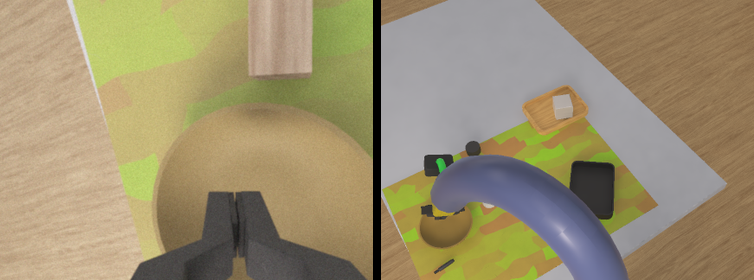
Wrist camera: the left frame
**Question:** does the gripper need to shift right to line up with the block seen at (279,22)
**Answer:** Yes

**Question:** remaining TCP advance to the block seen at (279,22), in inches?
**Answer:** 1.2

